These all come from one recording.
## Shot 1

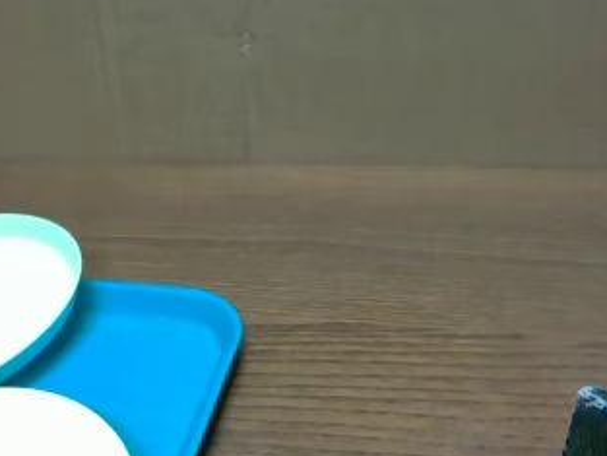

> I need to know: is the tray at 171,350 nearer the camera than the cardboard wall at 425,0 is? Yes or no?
yes
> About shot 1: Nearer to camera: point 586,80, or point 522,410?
point 522,410
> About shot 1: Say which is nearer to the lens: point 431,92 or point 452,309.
point 452,309
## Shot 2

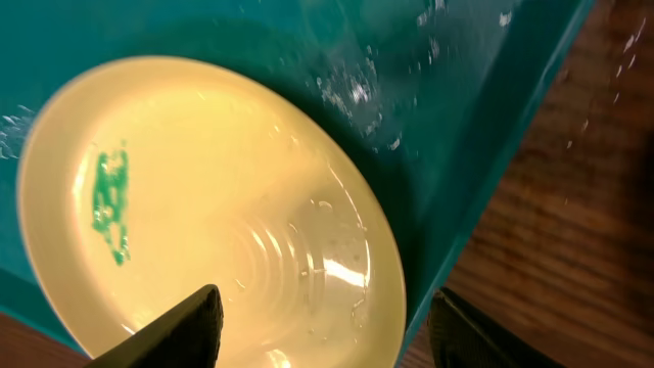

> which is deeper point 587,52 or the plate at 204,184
plate at 204,184
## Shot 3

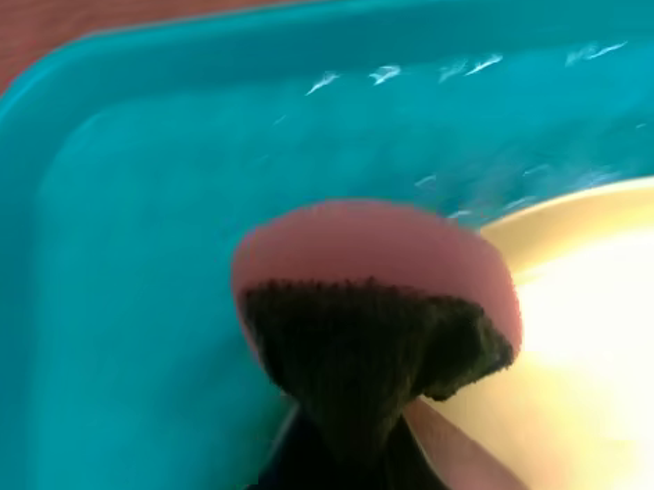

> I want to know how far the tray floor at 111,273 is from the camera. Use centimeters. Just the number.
14.1
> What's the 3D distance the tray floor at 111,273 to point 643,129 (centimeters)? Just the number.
15.7
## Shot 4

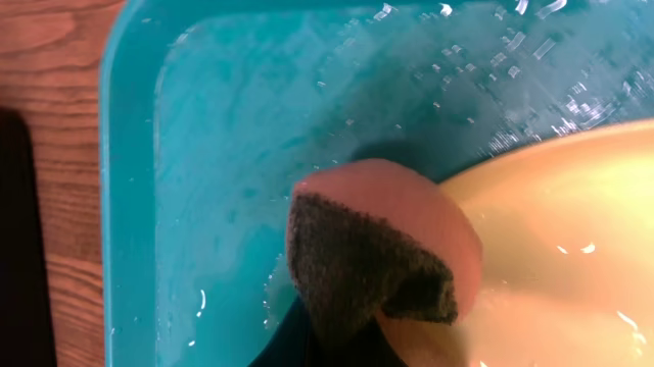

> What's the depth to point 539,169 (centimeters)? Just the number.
9.0
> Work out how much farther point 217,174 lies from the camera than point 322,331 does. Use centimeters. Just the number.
6.5
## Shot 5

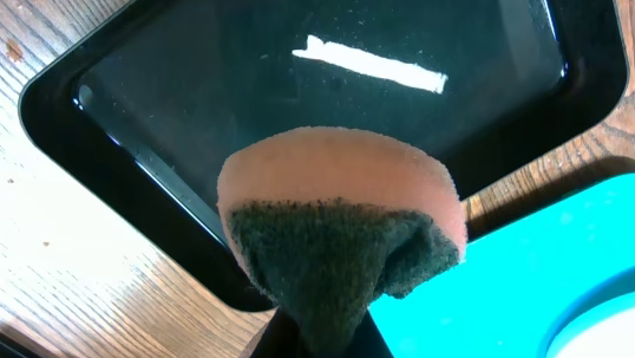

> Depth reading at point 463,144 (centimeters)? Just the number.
25.2
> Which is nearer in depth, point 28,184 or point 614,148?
point 28,184
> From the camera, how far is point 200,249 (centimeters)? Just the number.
24.7
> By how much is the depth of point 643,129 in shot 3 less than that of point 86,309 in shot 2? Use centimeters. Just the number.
7.6
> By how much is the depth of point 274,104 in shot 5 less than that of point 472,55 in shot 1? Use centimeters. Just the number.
34.7
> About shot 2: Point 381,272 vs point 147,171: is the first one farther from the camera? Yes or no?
no
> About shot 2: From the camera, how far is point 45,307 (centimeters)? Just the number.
20.9
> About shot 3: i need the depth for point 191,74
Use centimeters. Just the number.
13.7
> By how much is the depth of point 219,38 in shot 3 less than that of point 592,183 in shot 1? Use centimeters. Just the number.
44.2
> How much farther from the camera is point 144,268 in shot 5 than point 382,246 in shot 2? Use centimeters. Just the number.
14.3
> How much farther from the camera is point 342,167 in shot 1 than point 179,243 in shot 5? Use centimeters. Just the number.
39.5
